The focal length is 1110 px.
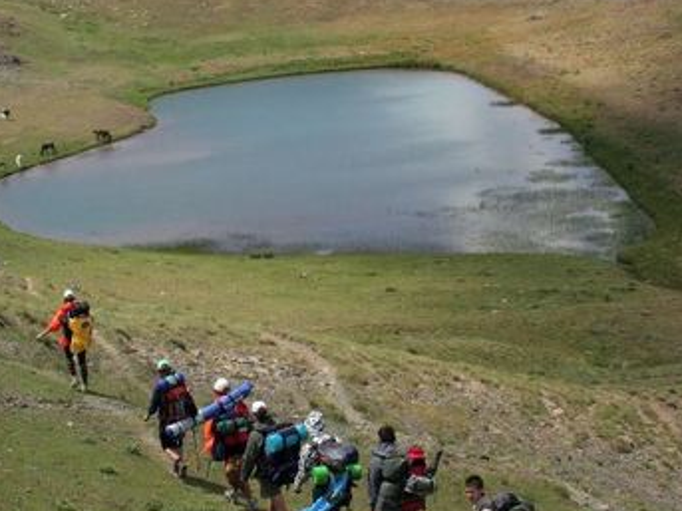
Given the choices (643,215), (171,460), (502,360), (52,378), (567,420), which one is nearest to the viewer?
(171,460)

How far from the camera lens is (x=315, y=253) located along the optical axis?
6792 cm

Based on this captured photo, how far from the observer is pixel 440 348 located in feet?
154

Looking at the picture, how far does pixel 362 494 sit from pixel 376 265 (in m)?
37.6

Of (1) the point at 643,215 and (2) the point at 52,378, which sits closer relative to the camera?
(2) the point at 52,378

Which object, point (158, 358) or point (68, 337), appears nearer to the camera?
point (68, 337)

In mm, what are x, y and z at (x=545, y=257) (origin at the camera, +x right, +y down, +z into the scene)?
(11803, 120, 64237)

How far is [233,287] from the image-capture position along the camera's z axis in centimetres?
5878

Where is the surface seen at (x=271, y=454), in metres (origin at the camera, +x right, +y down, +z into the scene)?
(-1.35, 3.85, 21.33)

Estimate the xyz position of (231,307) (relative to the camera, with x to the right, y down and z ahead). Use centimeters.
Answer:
(-534, 252, 5381)

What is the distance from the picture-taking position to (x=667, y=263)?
64671 mm

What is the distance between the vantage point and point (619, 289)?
190 ft

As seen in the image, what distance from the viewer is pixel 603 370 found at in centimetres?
4604

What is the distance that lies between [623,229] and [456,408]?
120ft

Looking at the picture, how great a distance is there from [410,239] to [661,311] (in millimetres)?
20309

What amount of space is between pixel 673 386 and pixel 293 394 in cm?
1603

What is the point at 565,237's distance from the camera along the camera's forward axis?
6928 centimetres

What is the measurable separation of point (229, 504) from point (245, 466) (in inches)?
79.2

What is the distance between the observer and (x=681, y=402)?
1647 inches

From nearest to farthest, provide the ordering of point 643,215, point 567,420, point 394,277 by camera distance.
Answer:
point 567,420
point 394,277
point 643,215

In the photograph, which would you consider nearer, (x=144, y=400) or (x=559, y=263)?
(x=144, y=400)

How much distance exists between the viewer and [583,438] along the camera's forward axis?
3795 cm

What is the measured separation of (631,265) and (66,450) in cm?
4560
